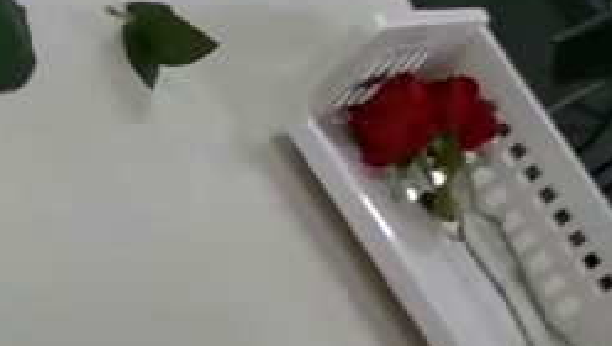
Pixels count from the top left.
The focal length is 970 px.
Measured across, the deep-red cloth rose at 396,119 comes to 7.4 cm.
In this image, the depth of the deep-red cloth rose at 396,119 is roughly 80.1 cm.
